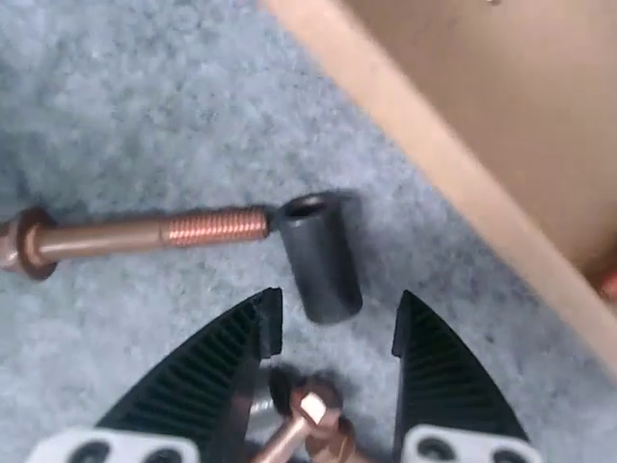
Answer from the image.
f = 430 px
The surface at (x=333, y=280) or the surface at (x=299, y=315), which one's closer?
surface at (x=333, y=280)
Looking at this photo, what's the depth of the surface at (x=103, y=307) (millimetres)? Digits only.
145
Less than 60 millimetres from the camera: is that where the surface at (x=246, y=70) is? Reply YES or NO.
NO
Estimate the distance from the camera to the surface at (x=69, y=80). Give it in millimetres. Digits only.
114
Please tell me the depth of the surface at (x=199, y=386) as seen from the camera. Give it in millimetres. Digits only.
90
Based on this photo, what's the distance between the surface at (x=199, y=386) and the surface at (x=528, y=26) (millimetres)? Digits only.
113
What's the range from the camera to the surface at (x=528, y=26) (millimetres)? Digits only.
106
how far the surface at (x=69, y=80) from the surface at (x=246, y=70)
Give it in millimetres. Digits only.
46
